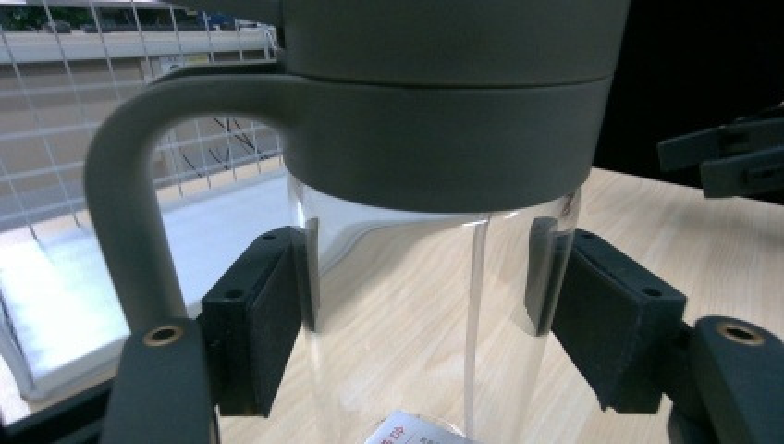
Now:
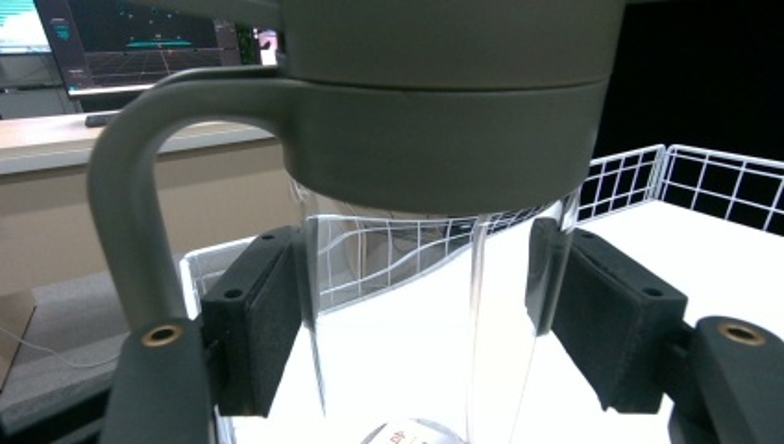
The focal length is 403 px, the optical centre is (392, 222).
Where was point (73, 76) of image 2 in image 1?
out of view
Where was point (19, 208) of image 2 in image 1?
out of view
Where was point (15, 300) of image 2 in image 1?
out of view
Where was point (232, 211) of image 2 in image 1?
[26, 152]
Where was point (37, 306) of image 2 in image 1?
out of view
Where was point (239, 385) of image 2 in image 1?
on the gripper
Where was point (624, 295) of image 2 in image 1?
on the gripper
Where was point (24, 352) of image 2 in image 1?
out of view
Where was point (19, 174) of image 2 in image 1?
out of view
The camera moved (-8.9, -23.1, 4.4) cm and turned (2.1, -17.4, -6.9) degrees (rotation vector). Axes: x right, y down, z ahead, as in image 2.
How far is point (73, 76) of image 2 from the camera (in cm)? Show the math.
Match in image 1: out of view, so can't triangulate
Depth ≈ 137.9 cm
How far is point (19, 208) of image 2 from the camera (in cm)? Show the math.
Match in image 1: out of view, so can't triangulate
Depth ≈ 112.3 cm
